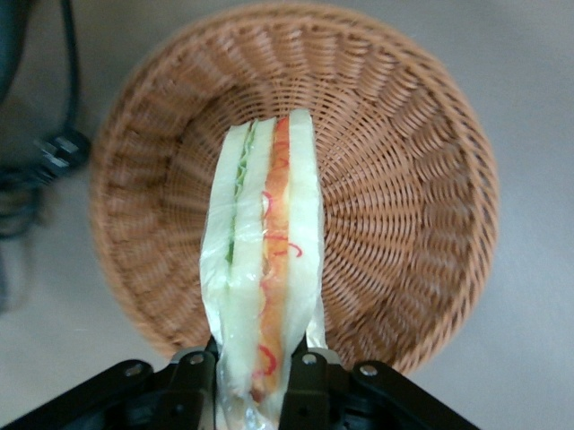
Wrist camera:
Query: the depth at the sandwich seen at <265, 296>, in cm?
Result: 12.4 centimetres
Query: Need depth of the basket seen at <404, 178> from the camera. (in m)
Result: 0.267 metres
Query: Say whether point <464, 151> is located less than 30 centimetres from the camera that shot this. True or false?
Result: true
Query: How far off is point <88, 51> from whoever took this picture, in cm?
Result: 29.6 centimetres
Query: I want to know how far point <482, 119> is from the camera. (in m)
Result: 0.265 metres
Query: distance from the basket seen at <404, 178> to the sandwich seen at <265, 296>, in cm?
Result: 18.2 centimetres
